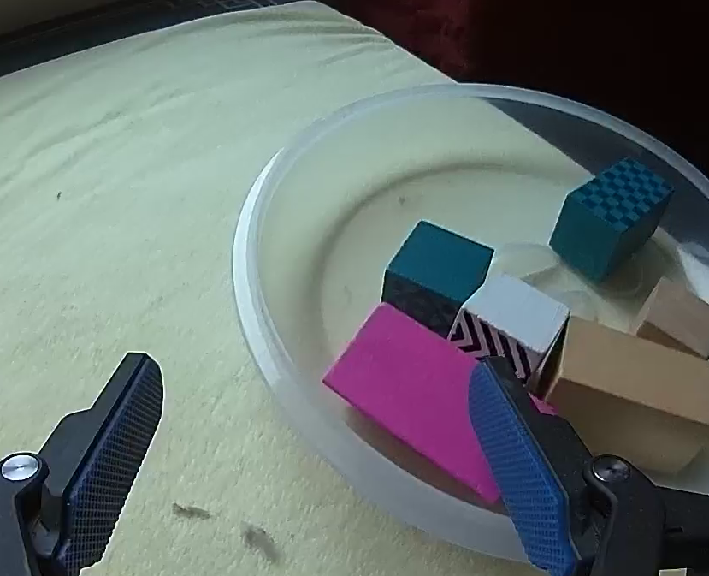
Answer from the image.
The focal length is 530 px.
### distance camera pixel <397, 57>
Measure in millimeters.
340 millimeters

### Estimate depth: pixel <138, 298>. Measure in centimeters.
19.3 centimeters

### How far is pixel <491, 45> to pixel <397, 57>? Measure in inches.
3.7 inches

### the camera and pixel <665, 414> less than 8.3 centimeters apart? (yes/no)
No

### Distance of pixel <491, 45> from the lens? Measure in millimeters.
376 millimeters

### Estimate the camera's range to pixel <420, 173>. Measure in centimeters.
25.2 centimeters

